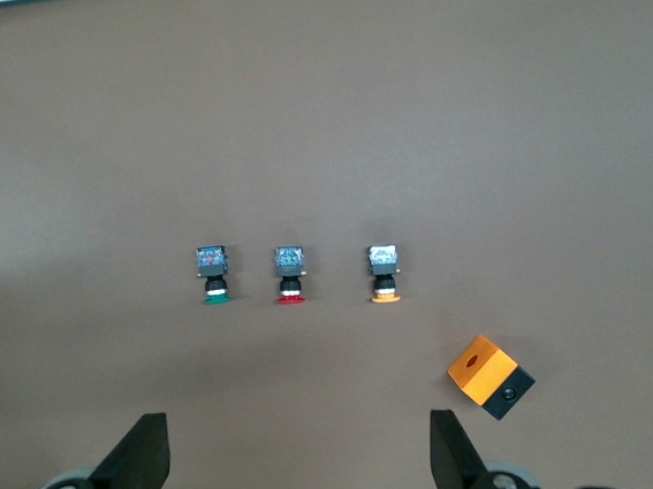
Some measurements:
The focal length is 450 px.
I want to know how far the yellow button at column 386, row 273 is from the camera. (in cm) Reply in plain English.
The range from the camera to the yellow button at column 386, row 273 is 60.3 cm.
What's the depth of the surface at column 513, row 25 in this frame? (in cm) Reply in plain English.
In this image, the depth of the surface at column 513, row 25 is roughly 60.9 cm.
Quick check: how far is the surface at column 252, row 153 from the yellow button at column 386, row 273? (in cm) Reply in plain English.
Between the surface at column 252, row 153 and the yellow button at column 386, row 273, the distance is 24.7 cm.
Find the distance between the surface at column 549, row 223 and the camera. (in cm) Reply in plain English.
Along the camera's viewing axis, the surface at column 549, row 223 is 62.1 cm out.
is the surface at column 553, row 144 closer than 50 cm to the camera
No.
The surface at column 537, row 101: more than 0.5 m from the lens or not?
Yes.
